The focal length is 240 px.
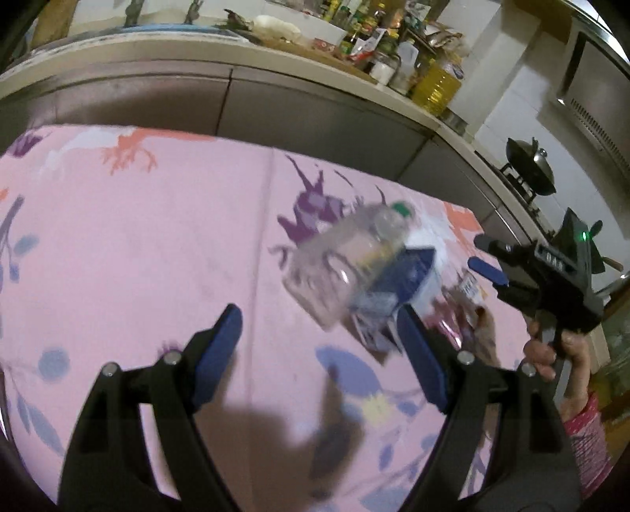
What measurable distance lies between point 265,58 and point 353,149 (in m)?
0.41

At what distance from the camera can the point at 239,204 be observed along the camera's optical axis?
0.25 m

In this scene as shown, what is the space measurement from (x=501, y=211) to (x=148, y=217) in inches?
35.38

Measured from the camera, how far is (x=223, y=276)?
19.6 centimetres

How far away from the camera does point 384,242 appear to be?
21.4 centimetres

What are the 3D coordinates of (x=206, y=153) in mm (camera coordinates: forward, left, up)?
(283, 150, 129)

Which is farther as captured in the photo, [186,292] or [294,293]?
[294,293]

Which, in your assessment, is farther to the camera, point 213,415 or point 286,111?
point 286,111

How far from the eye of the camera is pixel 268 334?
0.18 meters

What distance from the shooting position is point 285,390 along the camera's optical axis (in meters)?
0.16

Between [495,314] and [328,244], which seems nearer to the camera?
[328,244]

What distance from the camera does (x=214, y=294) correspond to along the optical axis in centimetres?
18.4

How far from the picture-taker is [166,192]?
0.22 m

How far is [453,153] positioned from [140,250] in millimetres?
932

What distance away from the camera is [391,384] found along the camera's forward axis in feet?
0.65

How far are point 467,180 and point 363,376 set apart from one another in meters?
0.80

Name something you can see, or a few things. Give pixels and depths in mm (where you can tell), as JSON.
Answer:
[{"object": "clear plastic bottle", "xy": [347, 268]}, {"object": "green cap", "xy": [402, 208]}, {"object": "pink floral tablecloth", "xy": [157, 236], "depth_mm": 189}]

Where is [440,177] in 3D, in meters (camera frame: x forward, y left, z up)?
(0.804, -0.458, 0.275)
